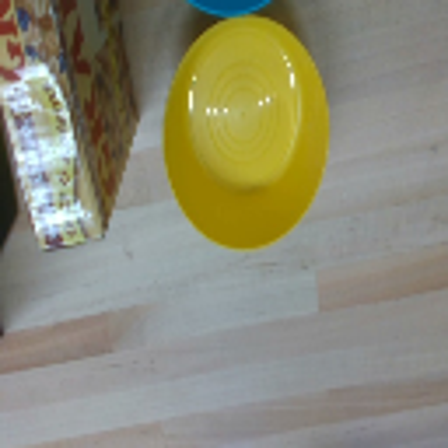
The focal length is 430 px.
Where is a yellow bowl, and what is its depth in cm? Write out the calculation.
Location: (246, 120)
Edges: (166, 133), (327, 133)
Span in pixels = 327 - 166 = 161 px
Actual span ~ 11.5 cm
Depth = focal length * actual span / span in pixels = 430 * 11.5 / 161 = 30.7 cm
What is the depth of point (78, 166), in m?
0.205
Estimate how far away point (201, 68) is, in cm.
31.5
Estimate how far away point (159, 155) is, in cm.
34.4
